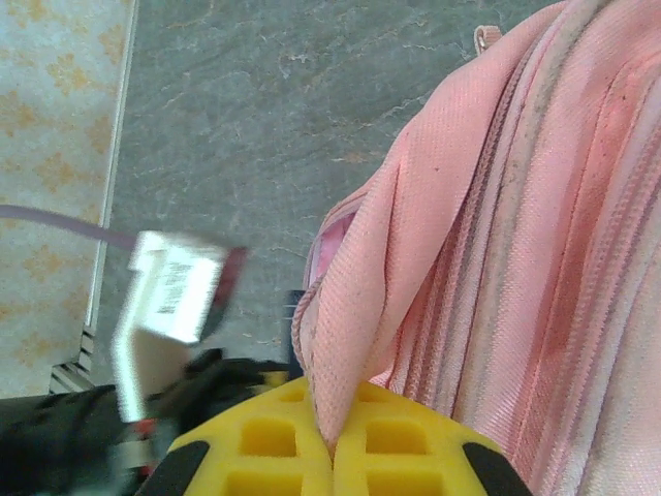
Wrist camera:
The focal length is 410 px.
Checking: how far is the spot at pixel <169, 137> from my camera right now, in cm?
Maybe 51.8 centimeters.
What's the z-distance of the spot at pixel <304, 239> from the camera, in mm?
I'd say 417 millimeters.
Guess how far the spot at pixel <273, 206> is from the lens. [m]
The depth is 0.437 meters.
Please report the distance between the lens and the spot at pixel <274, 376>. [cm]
About 18.8 centimeters.
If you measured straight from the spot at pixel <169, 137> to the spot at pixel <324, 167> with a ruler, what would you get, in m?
Somewhere around 0.240 meters.
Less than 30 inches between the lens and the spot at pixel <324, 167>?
Yes.
